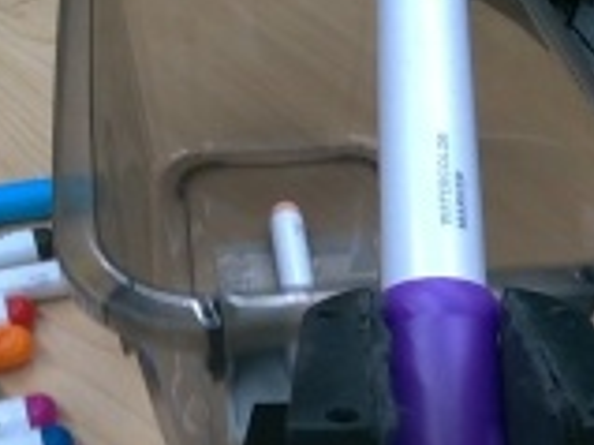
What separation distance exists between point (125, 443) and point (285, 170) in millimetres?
166

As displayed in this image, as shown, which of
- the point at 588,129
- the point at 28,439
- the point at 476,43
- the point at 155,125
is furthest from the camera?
the point at 155,125

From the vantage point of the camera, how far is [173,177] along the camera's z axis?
405mm

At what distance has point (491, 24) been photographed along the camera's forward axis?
0.33 metres

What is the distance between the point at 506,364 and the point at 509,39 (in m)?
0.23

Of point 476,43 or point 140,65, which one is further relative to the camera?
point 140,65

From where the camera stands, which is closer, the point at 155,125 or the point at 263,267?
the point at 263,267

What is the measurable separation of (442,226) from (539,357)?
0.03 meters

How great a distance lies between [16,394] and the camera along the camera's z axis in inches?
12.43

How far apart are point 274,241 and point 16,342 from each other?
0.11 m

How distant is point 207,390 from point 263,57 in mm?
227

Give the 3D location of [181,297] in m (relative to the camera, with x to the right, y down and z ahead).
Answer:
(-0.026, 0.017, 0.188)

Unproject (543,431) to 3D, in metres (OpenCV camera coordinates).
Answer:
(0.024, 0.021, 0.077)

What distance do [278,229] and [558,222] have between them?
0.422 feet

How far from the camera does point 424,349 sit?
3.86 inches

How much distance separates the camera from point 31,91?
17.71 inches

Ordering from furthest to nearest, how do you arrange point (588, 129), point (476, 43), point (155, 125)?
point (155, 125) → point (476, 43) → point (588, 129)

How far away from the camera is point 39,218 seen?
380mm

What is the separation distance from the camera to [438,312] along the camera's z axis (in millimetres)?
102

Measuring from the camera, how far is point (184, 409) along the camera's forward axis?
0.756 feet

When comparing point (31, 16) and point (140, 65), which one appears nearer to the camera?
point (140, 65)

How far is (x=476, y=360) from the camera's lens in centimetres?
9.8

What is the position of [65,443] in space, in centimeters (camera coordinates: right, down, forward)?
(-8.1, 7.8, 28.8)
